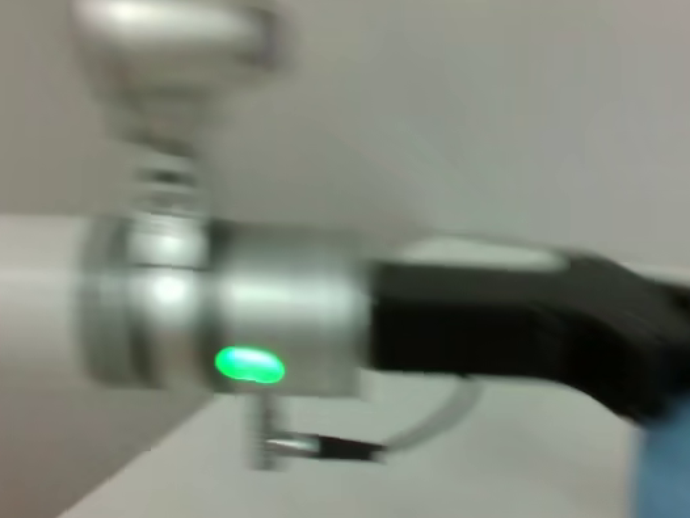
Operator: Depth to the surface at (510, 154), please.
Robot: 64.9 centimetres
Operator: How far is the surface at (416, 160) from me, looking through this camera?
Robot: 75.5 centimetres
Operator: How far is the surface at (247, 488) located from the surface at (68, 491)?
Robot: 70.5 centimetres
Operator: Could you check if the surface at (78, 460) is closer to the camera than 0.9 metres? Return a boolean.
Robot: false
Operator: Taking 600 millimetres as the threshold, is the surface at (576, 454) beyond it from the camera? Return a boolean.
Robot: false
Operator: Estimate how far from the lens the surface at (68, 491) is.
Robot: 122.7 centimetres
